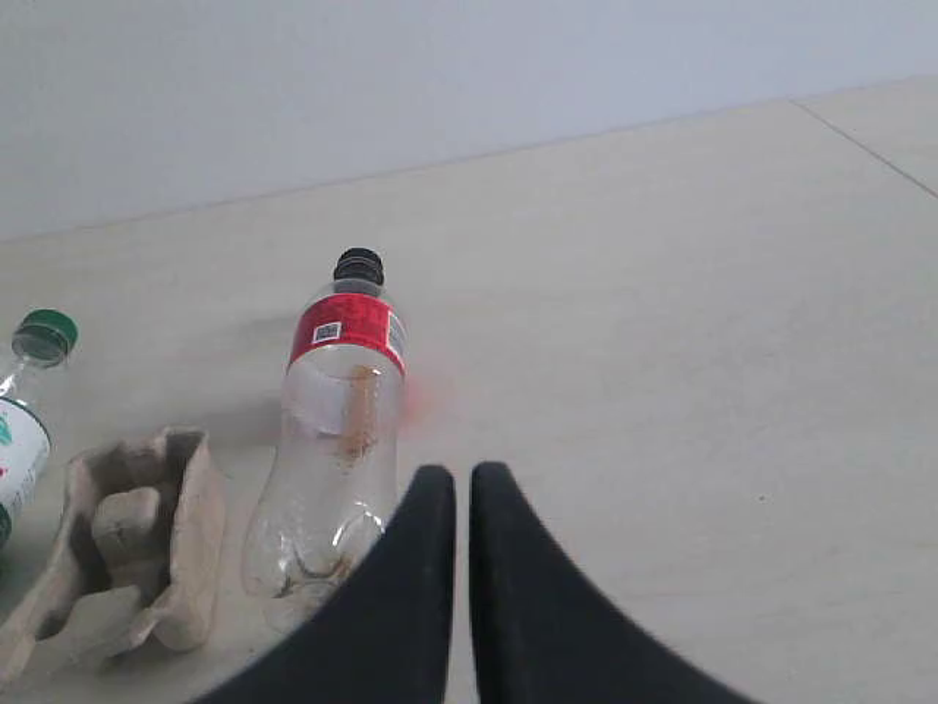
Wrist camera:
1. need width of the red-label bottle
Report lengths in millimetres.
~64 mm
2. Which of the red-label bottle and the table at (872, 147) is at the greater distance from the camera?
The table
